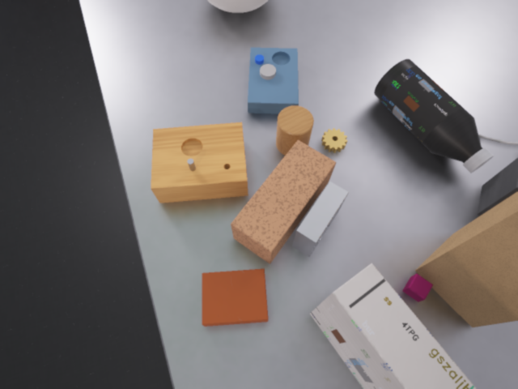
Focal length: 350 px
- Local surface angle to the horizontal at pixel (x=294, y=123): 0 deg
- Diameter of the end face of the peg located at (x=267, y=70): 2.2 centimeters
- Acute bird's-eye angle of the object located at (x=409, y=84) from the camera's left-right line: 58 deg
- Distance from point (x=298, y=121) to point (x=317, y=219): 12.4 centimeters
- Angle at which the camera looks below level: 65 deg
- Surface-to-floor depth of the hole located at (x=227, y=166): 1.1 centimeters
